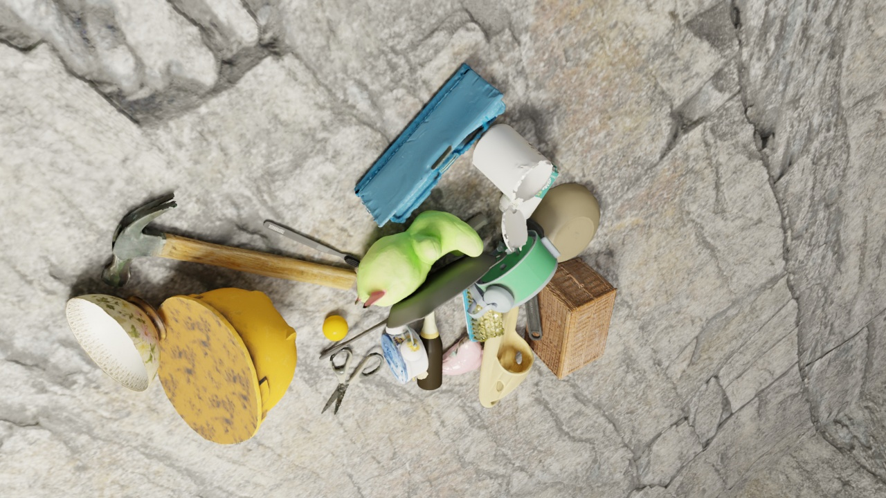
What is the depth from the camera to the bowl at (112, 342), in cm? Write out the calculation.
Edges: (70, 299), (152, 381)
Physical size across the line of sight ≈ 14.8 cm
Size in pixels = √((152 - 70)² + (381 - 299)²) = 116 px
Focal length ≈ 640 px
Depth = focal length · physical size / size in pixels = 640 · 14.8 / 116 = 81.7 cm
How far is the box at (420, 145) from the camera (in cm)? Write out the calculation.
Edges: (490, 84), (372, 216)
Physical size across the line of sight ≈ 23.7 cm
Size in pixels = √((490 - 372)² + (216 - 84)²) = 177 px
Depth = focal length · physical size / size in pixels = 640 · 23.7 / 177 = 85.7 cm
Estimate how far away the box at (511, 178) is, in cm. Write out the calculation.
Edges: (482, 135), (525, 244)
Physical size across the line of sight ≈ 16.6 cm
Size in pixels = √((525 - 482)² + (244 - 135)²) = 117 px
Depth = focal length · physical size / size in pixels = 640 · 16.6 / 117 = 90.8 cm
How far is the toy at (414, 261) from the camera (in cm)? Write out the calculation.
Edges: (357, 299), (476, 231)
Physical size across the line of sight ≈ 20.0 cm
Size in pixels = √((476 - 357)² + (299 - 231)²) = 137 px
Depth = focal length · physical size / size in pixels = 640 · 20.0 / 137 = 93.4 cm
